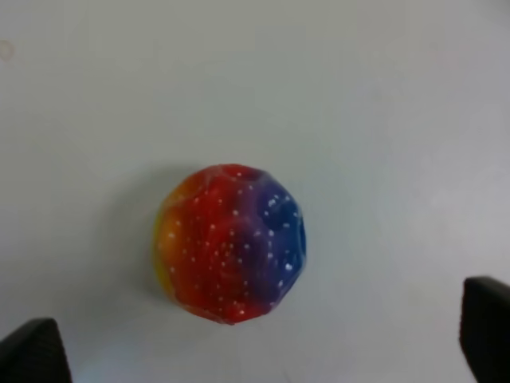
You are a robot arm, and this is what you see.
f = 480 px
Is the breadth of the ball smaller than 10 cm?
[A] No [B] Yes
B
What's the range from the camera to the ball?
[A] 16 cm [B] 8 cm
A
